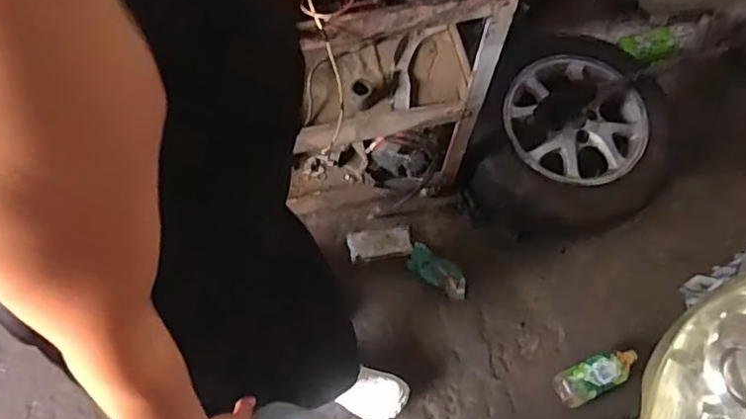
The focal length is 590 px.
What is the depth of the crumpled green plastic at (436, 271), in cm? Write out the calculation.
Opposite edges: (409, 254), (466, 292)
True size ≈ 18.3 cm
Apparent size = √((466 - 409)² + (292 - 254)²) = 69 px
Distance from the camera = focal length · true size / apparent size = 590 · 18.3 / 69 = 156.5 cm
